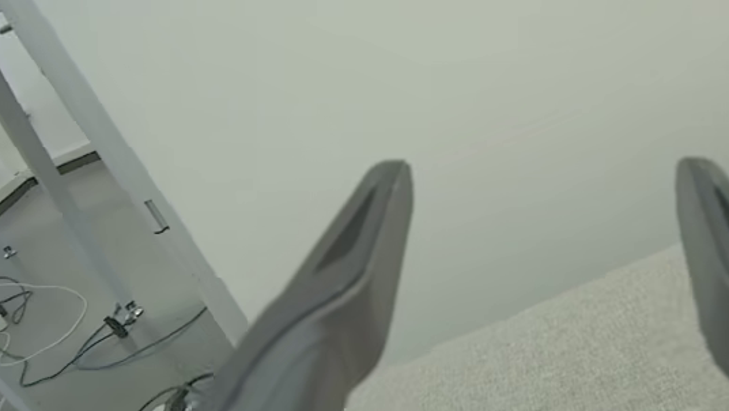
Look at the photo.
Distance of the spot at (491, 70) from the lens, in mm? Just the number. 570
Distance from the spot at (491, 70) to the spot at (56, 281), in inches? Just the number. 71.5
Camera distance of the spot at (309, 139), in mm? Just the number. 618
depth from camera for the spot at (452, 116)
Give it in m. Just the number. 0.594
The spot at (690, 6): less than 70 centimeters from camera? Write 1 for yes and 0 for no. 1
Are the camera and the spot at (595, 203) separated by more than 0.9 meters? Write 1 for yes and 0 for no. 0
